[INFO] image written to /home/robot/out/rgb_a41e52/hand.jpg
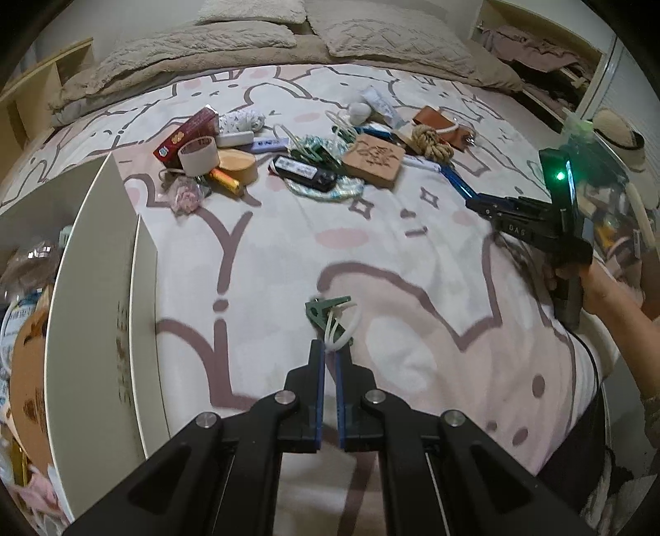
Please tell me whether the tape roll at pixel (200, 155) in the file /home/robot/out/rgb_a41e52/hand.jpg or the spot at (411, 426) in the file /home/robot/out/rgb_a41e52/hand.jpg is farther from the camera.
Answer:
tape roll at pixel (200, 155) in the file /home/robot/out/rgb_a41e52/hand.jpg
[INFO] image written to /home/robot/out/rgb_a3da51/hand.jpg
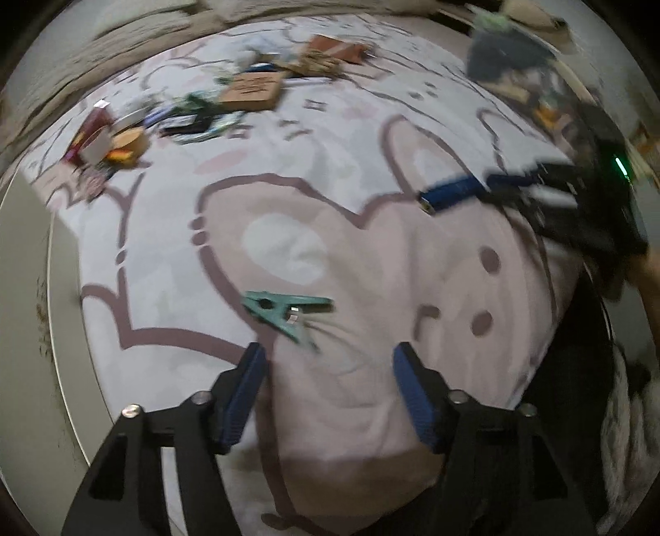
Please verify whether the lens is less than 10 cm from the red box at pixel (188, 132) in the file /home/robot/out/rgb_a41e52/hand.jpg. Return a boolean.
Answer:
False
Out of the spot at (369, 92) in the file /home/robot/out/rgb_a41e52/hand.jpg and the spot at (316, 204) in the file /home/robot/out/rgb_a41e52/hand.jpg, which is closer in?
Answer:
spot at (316, 204) in the file /home/robot/out/rgb_a41e52/hand.jpg
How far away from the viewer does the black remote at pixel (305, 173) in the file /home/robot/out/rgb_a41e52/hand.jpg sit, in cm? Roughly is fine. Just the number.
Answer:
25
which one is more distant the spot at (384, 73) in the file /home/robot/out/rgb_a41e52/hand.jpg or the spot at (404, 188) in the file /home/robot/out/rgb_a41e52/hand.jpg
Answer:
spot at (384, 73) in the file /home/robot/out/rgb_a41e52/hand.jpg
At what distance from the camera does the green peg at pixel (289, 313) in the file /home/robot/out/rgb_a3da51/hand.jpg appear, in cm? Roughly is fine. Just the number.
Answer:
15
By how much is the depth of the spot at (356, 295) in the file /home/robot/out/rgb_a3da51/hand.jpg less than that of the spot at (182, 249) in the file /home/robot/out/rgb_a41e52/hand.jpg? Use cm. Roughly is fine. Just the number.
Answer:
5
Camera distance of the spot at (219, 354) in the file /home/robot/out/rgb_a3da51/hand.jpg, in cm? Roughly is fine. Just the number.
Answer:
14
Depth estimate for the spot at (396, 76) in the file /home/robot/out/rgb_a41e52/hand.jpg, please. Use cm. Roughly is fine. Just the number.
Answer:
54
